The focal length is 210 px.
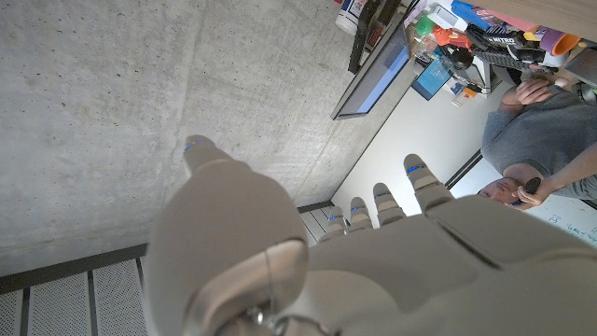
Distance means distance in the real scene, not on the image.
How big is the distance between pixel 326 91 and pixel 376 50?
0.755 meters

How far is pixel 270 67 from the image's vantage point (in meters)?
1.076

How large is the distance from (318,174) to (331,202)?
0.736 metres

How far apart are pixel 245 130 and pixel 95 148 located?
664mm

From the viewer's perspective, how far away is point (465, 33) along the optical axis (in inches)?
32.41

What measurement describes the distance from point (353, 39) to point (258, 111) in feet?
2.373

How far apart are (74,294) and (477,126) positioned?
2776 millimetres

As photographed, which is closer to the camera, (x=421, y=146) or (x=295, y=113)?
(x=295, y=113)

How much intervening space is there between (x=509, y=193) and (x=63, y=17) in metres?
1.749

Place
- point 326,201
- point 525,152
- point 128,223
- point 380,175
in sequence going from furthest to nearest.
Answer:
point 326,201 > point 380,175 > point 128,223 > point 525,152

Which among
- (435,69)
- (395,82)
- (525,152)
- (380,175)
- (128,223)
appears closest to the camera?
(525,152)

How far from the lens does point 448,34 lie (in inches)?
34.80

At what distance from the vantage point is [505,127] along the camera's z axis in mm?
1047

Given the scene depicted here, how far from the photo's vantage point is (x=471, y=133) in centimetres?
168.3

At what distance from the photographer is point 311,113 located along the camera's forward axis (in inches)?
58.87

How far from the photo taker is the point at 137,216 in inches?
46.49

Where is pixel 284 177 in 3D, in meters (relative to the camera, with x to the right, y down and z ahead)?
(-0.129, -0.005, 1.829)

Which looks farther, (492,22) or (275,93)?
(275,93)

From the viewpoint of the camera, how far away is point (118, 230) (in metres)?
1.163

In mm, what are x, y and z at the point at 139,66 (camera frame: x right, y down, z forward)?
(-591, -379, 763)

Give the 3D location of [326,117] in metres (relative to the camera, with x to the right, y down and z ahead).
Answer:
(0.215, -0.443, 1.625)

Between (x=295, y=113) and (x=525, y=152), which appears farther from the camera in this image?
(x=295, y=113)

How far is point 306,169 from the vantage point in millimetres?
1947
